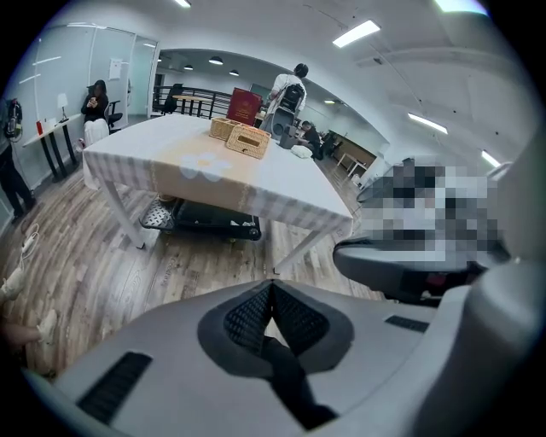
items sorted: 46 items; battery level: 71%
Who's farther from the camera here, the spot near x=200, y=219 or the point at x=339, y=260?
the spot near x=200, y=219
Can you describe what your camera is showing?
A fisheye view over a grey gripper shows a cloth-covered table with woven baskets and a dark red object on it, in a bright room with a wood-look floor and several people around.
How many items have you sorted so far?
46 items.
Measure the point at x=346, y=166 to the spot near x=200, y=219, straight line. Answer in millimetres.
6115 mm
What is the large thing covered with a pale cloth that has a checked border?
It is a table.
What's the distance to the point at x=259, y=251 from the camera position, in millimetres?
1047 mm
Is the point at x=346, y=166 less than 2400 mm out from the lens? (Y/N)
N
